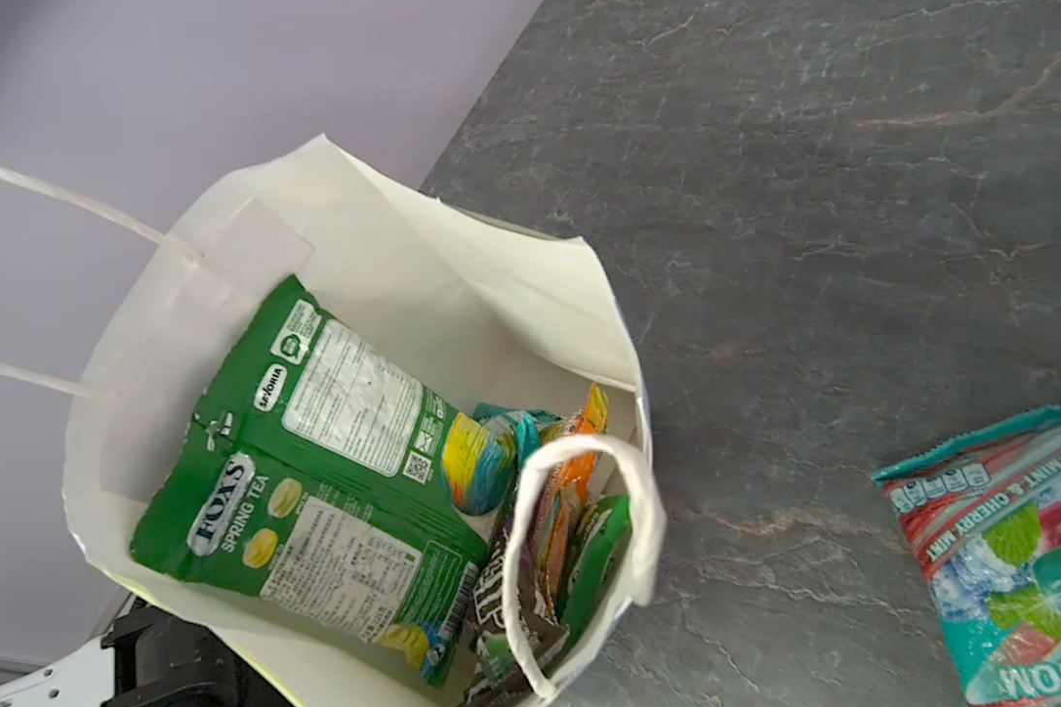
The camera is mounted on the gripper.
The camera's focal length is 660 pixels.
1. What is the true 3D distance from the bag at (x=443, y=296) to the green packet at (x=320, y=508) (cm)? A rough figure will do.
12
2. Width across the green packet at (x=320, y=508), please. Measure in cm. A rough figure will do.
15
